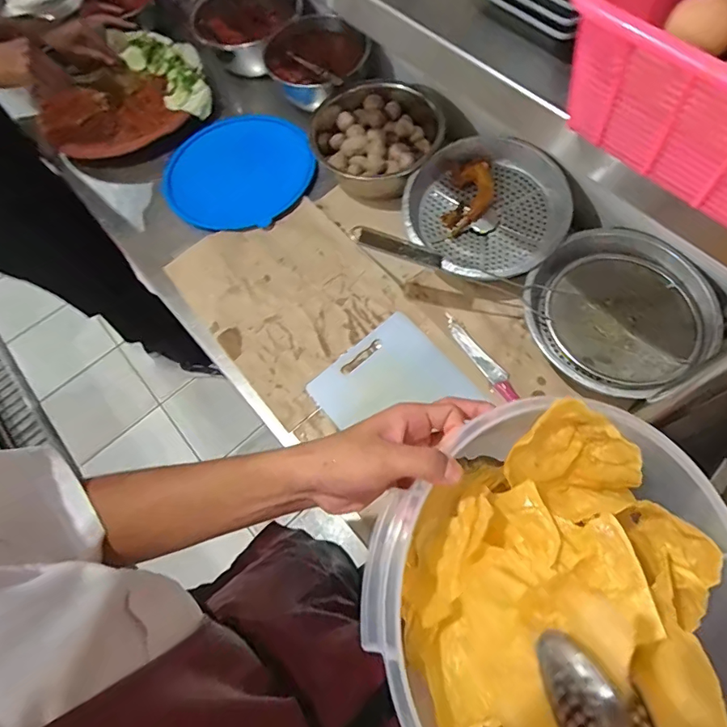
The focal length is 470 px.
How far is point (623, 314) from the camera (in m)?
0.669
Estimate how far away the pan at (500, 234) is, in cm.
76.6
